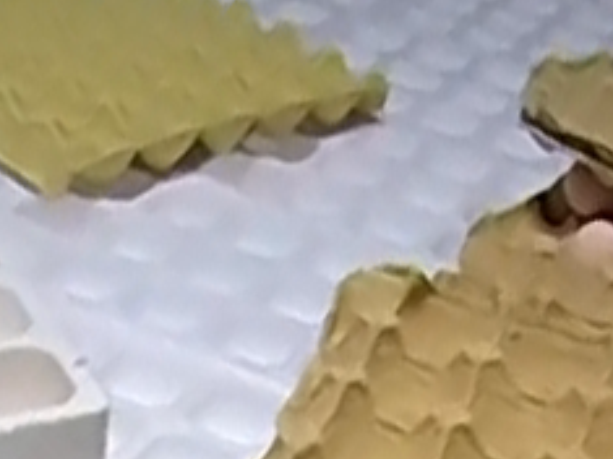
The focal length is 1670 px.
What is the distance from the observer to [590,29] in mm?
1668

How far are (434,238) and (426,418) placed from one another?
0.50 m

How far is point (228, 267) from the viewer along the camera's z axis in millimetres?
1073

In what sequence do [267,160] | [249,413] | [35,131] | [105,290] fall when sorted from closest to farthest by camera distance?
[249,413], [105,290], [35,131], [267,160]

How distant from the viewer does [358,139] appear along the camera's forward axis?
1306 mm

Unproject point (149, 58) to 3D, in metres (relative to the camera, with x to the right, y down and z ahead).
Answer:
(-0.116, -0.127, 1.256)

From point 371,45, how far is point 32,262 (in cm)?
59.8

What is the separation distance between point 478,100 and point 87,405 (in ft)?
2.53

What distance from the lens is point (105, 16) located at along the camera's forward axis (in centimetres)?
131.8

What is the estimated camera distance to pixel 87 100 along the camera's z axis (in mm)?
1169

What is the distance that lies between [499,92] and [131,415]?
0.66 m

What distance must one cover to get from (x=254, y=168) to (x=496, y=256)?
0.795 feet

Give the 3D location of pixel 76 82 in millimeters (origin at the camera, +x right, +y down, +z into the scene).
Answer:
(-162, -104, 1197)

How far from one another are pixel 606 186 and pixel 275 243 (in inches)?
8.68

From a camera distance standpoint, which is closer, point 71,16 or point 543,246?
point 543,246

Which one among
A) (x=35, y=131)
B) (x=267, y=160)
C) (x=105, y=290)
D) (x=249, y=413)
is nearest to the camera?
(x=249, y=413)

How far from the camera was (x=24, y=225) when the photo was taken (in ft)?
3.52

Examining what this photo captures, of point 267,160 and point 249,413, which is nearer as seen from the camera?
point 249,413

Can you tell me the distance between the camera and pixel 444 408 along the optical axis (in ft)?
2.21

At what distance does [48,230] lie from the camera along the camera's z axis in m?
1.07

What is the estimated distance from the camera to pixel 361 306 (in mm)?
749

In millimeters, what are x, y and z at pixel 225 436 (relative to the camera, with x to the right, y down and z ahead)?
(-43, 110, 885)

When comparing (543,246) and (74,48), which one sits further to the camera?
(74,48)
